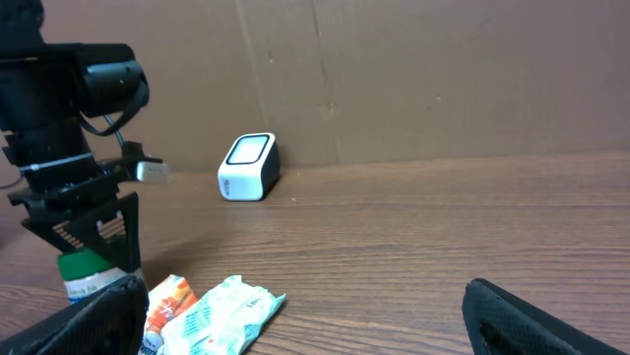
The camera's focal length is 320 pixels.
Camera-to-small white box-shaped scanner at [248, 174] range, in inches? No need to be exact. Roughly 22 inches.
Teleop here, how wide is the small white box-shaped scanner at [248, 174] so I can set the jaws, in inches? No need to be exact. Looks like 4 inches.
